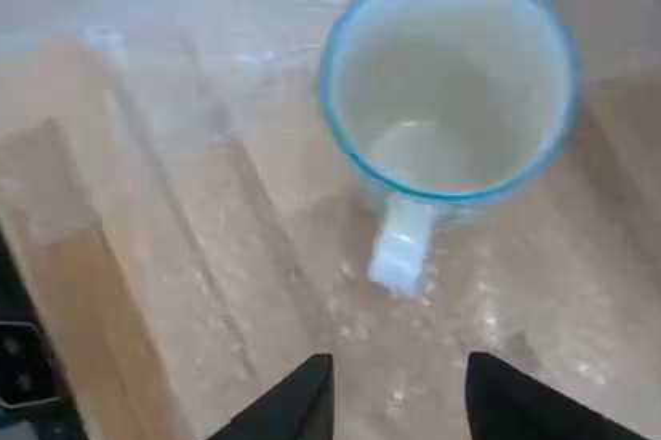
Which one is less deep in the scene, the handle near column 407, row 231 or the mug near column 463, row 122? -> The handle is closer to the camera.
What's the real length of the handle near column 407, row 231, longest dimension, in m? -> Maybe 0.033 meters.
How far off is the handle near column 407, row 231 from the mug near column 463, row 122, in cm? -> ~13.0 centimeters
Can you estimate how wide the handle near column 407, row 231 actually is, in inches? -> roughly 0.7 inches
